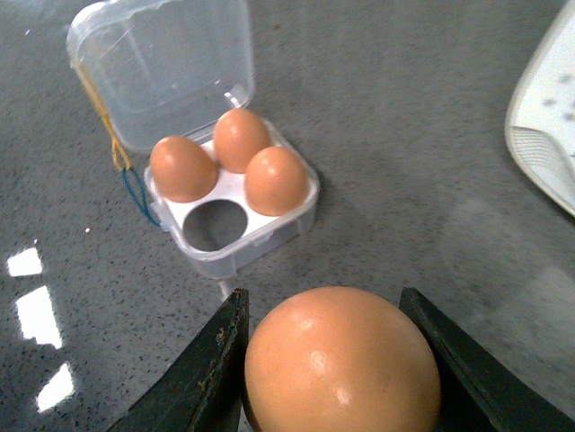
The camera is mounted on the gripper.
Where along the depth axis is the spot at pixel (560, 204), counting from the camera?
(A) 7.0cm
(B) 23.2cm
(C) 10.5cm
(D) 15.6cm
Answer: B
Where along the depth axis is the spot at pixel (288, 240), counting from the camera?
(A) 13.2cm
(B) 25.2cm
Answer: B
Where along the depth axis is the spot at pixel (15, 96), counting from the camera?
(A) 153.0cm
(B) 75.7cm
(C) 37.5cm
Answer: C
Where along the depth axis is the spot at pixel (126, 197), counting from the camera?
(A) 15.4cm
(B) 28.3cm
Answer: B
